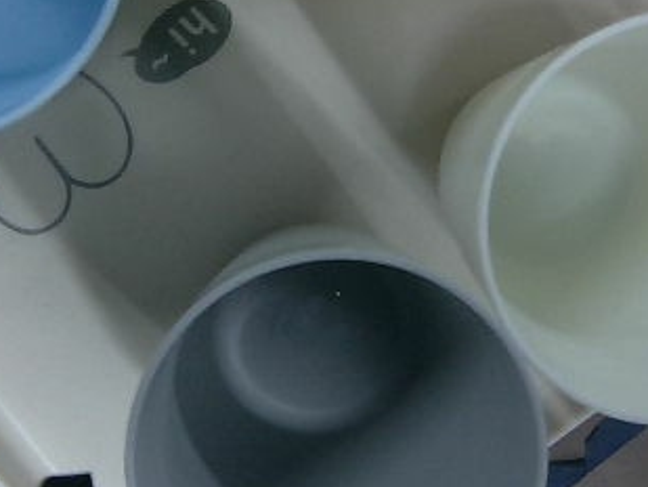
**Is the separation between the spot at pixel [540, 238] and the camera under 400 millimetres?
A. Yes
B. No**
A

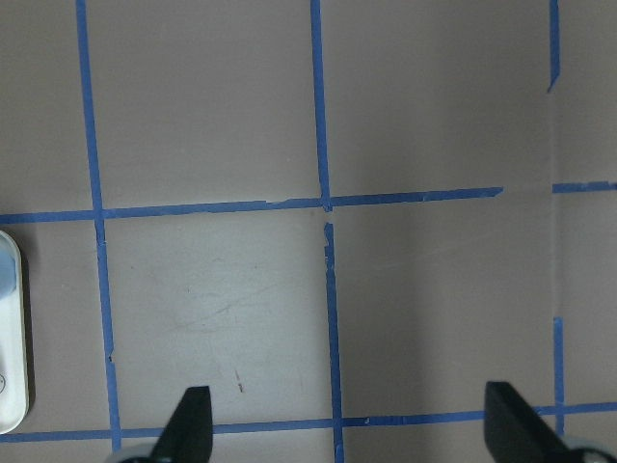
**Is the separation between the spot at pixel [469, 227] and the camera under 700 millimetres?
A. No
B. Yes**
B

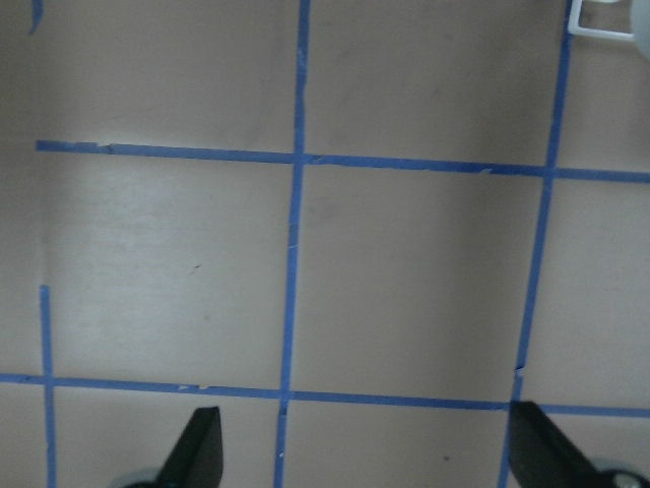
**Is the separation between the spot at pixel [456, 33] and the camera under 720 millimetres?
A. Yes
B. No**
A

